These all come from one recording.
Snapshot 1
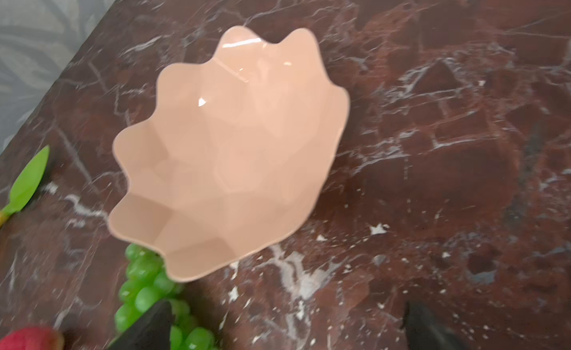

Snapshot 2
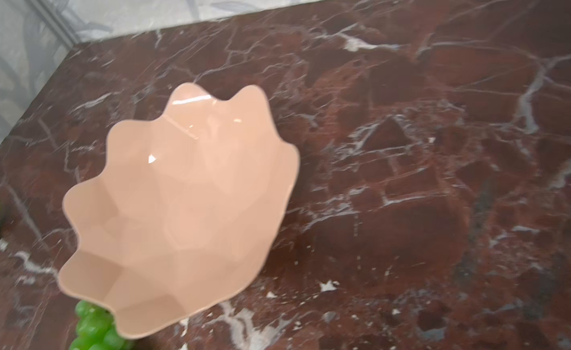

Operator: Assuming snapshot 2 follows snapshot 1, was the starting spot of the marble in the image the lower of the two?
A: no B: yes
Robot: A
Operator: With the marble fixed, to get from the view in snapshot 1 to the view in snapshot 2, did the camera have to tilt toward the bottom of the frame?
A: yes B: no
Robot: B
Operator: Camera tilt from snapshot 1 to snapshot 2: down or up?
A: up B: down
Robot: A
